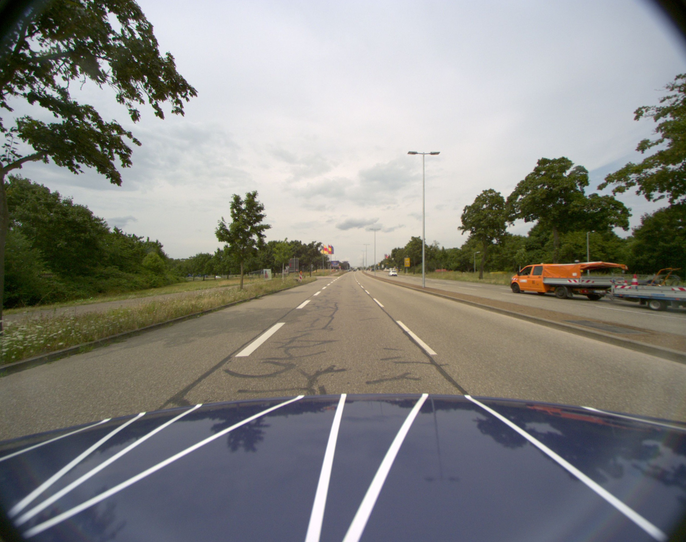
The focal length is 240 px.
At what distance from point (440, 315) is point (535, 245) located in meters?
55.6

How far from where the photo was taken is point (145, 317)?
7719mm

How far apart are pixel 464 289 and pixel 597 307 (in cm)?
942

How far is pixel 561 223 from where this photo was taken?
830 inches

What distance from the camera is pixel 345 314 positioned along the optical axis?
9.34 metres

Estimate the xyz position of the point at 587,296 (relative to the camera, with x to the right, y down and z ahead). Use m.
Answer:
(11.37, 1.08, 11.24)

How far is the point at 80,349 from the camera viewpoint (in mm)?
5240

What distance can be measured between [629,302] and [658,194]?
25.4 ft

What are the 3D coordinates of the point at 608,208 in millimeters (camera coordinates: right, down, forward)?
(20360, -4984, 18571)

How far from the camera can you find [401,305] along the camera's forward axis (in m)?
11.1

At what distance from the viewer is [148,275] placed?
144ft

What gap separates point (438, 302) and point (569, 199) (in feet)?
61.1

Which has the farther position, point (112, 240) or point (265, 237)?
point (112, 240)

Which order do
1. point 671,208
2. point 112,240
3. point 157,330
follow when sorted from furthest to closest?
point 112,240 → point 671,208 → point 157,330

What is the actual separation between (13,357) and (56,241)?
89.8 ft

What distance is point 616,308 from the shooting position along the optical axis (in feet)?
33.1

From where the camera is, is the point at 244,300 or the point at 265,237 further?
the point at 265,237

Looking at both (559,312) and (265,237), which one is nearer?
(559,312)

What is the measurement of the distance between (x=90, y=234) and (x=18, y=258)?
409 inches

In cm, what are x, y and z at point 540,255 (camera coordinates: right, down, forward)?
(3983, -374, 4894)

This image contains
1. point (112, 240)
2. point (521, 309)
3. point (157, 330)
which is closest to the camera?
point (157, 330)

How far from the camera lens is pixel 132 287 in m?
35.8

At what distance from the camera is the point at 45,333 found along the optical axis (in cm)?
529
